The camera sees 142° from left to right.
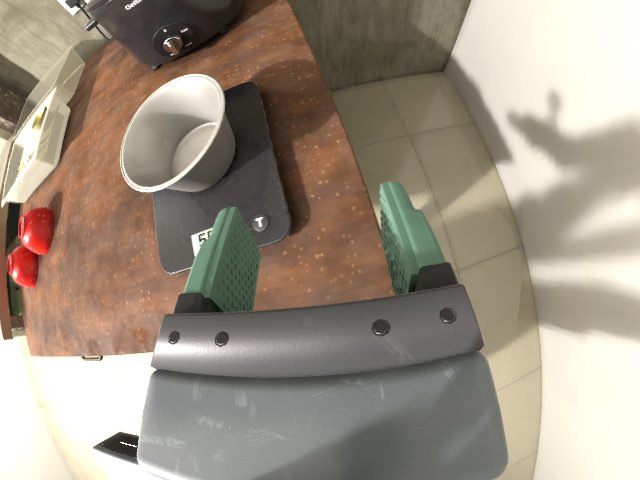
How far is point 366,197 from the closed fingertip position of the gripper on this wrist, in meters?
0.149

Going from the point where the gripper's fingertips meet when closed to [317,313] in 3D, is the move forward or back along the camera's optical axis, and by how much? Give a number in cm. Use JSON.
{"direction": "back", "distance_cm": 6.5}

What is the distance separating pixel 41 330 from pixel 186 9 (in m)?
0.716

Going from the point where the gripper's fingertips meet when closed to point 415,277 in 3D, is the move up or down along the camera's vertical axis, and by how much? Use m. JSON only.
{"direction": "down", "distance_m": 0.021}

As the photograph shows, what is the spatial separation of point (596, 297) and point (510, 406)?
67.0 cm

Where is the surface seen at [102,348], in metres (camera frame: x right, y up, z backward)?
(-0.352, -0.175, -0.287)

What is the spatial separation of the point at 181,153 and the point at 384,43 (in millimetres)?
967

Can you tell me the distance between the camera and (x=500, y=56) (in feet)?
2.005

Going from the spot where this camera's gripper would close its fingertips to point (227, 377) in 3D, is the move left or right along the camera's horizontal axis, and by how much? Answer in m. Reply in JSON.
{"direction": "left", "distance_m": 0.021}

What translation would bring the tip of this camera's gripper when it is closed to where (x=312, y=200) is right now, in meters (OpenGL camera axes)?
(-0.005, 0.033, -0.141)

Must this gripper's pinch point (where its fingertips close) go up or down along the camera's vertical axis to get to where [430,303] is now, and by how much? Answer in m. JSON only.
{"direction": "down", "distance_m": 0.025}

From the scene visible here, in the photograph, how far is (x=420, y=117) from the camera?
1010 mm

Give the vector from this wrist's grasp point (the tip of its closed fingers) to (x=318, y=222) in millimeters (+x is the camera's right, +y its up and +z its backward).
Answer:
(2, 9, -137)

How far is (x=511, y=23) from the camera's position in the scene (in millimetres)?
466

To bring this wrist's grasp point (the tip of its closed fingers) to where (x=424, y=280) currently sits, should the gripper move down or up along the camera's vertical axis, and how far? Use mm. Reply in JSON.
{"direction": "down", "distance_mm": 21}

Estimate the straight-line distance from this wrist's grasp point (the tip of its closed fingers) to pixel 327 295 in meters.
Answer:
0.143

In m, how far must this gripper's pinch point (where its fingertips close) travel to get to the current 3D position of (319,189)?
0.149

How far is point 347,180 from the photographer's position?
270mm

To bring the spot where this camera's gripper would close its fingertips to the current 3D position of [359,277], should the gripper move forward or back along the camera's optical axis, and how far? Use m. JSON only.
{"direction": "forward", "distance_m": 0.126}

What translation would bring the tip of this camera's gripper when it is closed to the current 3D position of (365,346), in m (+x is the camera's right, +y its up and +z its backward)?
(0.014, -0.034, 0.073)
